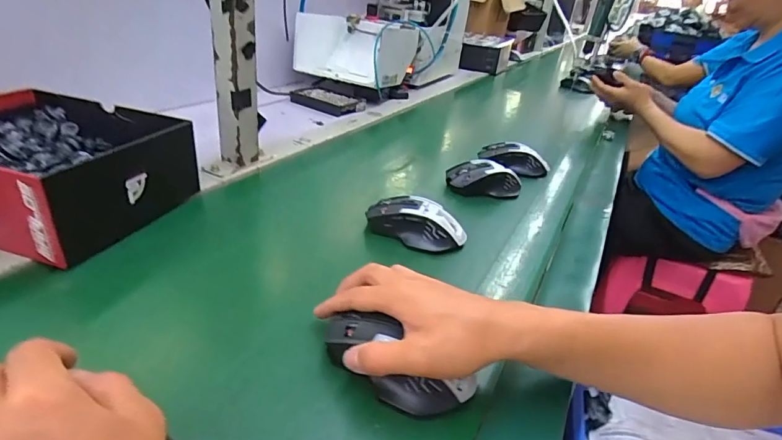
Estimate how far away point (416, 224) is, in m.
0.49
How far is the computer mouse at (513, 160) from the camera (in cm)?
71.7
